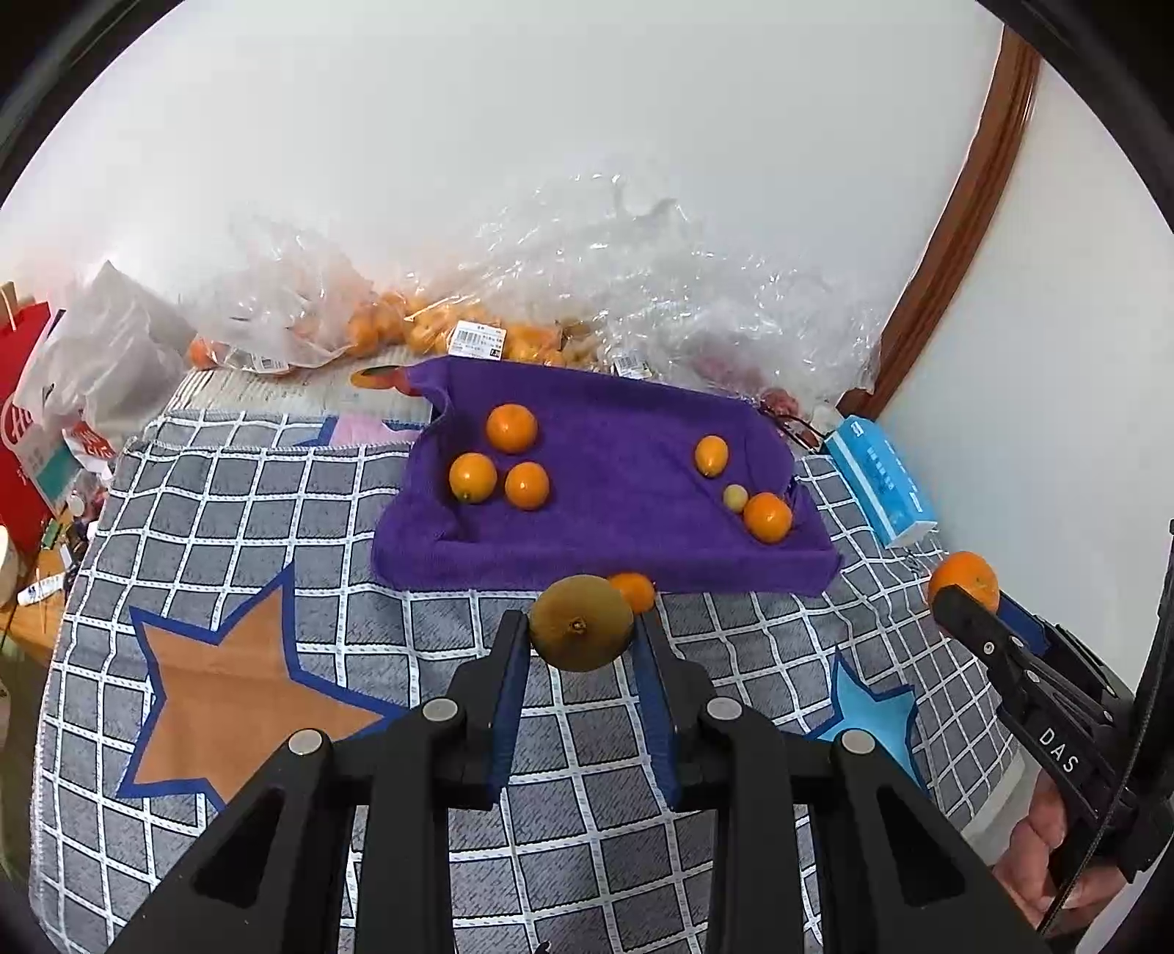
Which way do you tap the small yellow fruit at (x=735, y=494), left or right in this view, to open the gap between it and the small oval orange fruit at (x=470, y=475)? right
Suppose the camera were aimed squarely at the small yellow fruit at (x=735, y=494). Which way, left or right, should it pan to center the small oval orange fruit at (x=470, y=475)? left
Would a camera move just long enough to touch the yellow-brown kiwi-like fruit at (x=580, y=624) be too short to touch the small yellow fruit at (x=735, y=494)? yes
